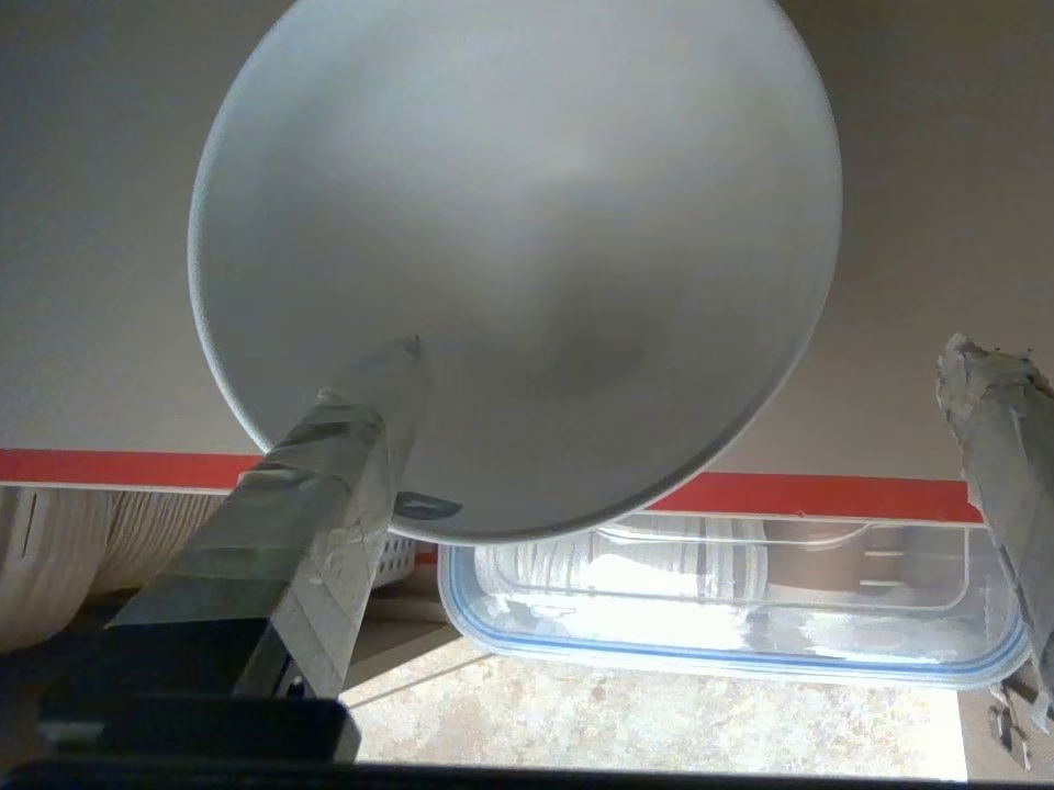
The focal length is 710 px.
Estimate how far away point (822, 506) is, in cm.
16.6
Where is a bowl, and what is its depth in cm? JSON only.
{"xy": [515, 264], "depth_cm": 17.2}
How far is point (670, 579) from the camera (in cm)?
36.8
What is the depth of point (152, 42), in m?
0.217
